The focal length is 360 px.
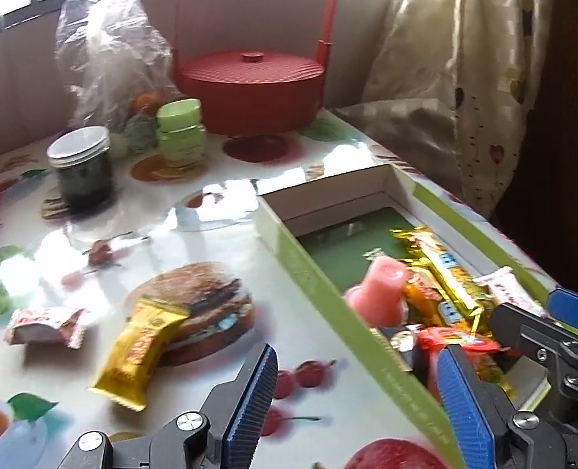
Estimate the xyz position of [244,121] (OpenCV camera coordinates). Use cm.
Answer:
(-6.0, -14.5, 44.0)

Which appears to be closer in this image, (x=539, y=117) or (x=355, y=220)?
(x=355, y=220)

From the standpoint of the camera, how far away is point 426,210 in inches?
12.46

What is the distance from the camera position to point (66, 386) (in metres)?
0.185

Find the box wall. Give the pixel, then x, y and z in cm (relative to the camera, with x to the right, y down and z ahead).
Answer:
(334, 290), at (2.7, 3.4, 21.3)

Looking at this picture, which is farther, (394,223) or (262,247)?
(394,223)

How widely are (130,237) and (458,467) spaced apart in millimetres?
304

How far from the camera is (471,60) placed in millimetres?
567

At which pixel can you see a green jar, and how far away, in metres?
(181, 129), 0.364 metres

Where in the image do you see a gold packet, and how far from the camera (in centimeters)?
(141, 348), 19.3 centimeters

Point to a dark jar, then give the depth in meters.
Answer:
(83,169), 0.312 meters

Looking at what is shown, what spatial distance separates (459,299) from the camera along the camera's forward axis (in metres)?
0.224

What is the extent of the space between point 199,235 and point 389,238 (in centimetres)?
16.6

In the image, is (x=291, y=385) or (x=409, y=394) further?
(x=291, y=385)

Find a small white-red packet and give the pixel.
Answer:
(45, 328)

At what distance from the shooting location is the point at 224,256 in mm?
282

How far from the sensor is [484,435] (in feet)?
0.204

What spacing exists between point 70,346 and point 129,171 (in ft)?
0.767

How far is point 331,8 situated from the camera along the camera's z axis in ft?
1.497

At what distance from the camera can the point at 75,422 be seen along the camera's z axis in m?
0.168

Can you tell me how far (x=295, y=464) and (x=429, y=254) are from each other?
186mm

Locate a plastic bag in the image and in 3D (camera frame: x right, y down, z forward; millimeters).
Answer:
(109, 48), at (-223, -220, 341)

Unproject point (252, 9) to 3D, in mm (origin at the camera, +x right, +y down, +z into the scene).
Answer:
(-83, -403, 544)
